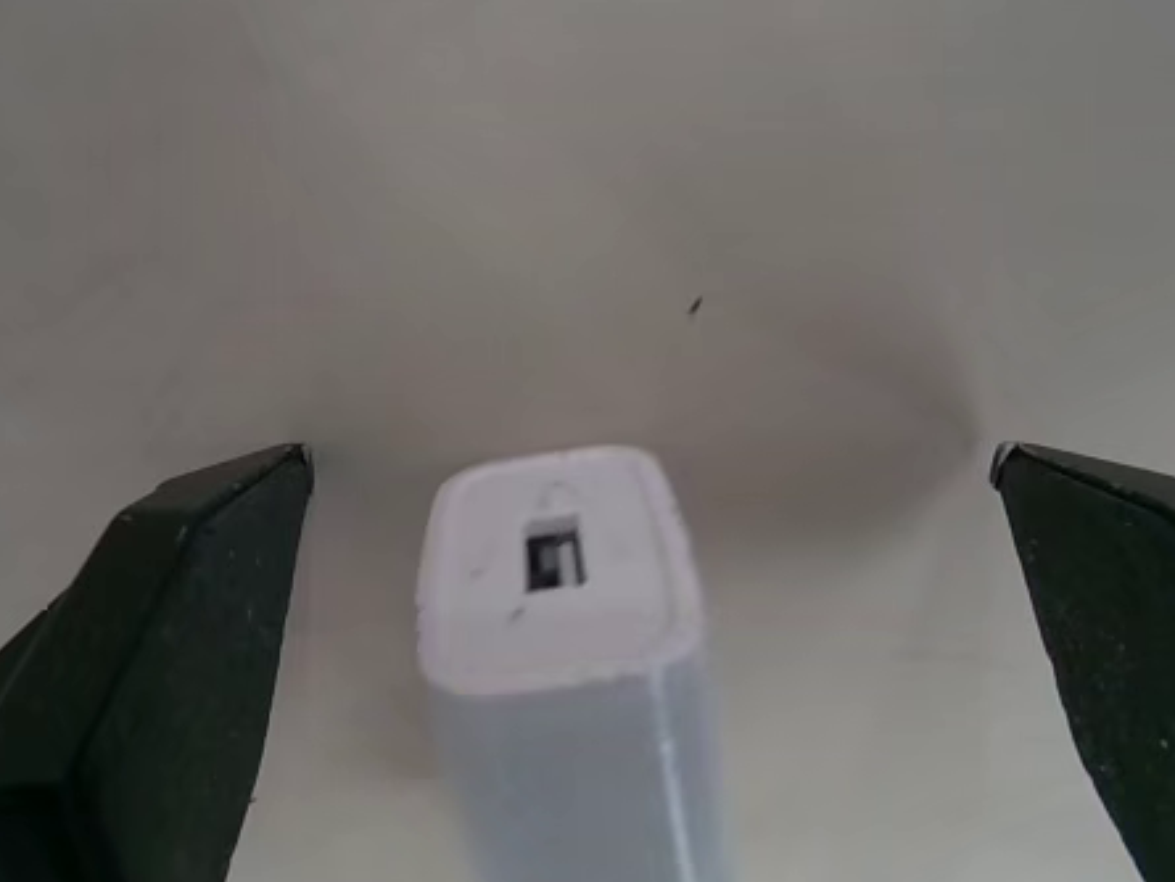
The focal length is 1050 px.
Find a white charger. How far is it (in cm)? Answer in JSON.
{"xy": [563, 624], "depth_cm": 8.2}
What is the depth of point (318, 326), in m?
0.103
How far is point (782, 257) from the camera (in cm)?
10.3
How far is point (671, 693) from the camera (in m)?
0.079
